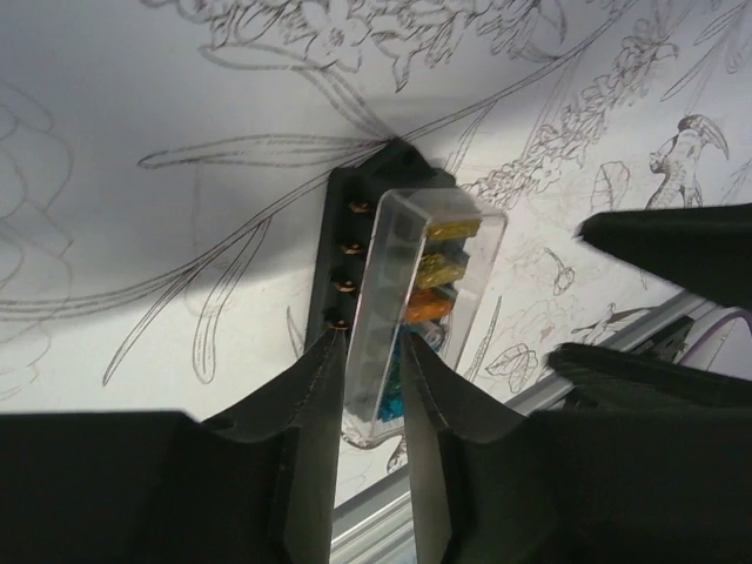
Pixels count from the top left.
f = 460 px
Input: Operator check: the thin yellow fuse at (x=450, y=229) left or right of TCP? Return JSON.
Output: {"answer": "right"}
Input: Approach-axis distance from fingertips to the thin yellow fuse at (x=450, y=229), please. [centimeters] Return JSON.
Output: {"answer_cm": 2.5}
